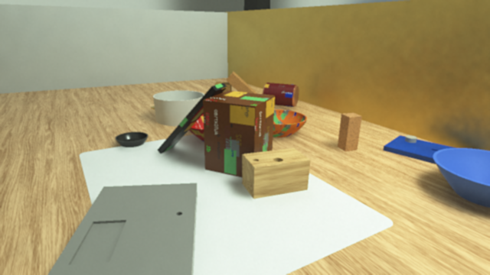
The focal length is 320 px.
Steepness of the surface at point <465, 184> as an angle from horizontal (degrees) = 54
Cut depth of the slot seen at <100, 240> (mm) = 3
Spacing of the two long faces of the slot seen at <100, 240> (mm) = 40
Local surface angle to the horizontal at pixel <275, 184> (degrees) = 90
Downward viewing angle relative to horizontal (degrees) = 19
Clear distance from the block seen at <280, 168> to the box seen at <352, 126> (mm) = 181
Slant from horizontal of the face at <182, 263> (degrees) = 0
